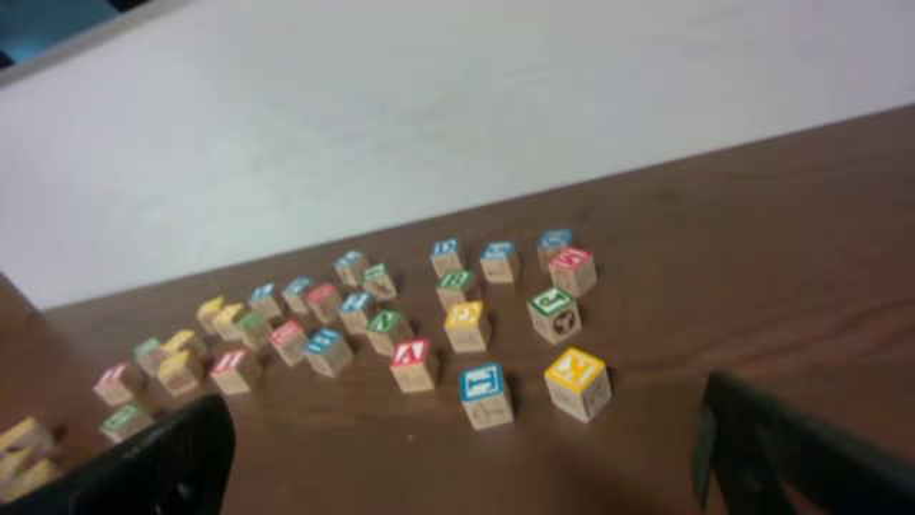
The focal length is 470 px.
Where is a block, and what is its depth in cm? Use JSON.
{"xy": [576, 376], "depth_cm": 30.1}
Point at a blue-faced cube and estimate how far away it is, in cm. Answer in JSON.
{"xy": [329, 355], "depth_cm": 42.2}
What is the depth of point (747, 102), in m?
0.534
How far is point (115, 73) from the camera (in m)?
0.623
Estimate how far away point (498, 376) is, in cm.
32.2
